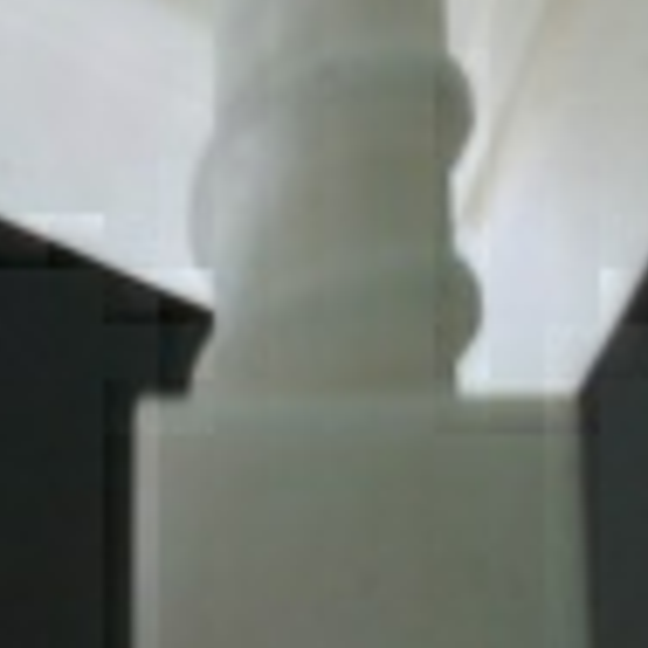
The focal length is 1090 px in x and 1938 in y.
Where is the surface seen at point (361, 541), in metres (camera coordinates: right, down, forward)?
(0.003, 0.008, 0.074)

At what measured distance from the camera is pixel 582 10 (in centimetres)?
11.9

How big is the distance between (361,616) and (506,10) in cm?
6.4

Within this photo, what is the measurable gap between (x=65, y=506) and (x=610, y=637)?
112 millimetres

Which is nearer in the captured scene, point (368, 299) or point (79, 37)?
point (368, 299)

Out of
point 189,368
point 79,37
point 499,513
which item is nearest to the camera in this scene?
point 499,513

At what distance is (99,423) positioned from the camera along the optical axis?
19.7 cm

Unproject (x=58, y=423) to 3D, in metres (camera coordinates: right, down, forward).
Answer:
(-0.049, 0.010, 0.197)

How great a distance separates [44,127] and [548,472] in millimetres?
75

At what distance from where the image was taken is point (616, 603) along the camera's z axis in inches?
8.71

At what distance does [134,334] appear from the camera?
0.187 metres

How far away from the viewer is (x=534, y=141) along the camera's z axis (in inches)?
5.03

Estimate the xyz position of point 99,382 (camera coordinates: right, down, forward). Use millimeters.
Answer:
(-40, 6, 192)

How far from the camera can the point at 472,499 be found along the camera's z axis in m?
0.074

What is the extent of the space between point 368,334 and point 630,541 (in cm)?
14.7

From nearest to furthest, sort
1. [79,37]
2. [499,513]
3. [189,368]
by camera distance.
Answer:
1. [499,513]
2. [79,37]
3. [189,368]

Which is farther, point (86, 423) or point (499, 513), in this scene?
point (86, 423)

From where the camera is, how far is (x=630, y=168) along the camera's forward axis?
0.129 metres

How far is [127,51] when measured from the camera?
12.4cm

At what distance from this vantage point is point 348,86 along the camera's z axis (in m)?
0.081

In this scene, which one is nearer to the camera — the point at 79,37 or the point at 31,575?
the point at 79,37

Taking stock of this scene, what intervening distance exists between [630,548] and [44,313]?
114mm

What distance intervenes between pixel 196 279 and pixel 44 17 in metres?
0.027
